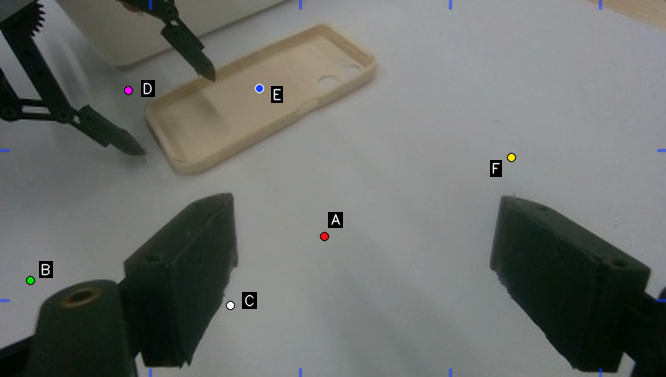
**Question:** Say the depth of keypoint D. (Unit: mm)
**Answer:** 277 millimeters.

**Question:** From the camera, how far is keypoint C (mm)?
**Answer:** 176 millimeters.

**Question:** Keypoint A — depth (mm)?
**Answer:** 195 millimeters.

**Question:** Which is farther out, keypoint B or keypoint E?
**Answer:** Keypoint E.

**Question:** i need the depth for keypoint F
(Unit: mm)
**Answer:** 217 millimeters.

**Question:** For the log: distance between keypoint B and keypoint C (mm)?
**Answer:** 117 millimeters.

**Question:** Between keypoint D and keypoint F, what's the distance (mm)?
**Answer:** 293 millimeters.

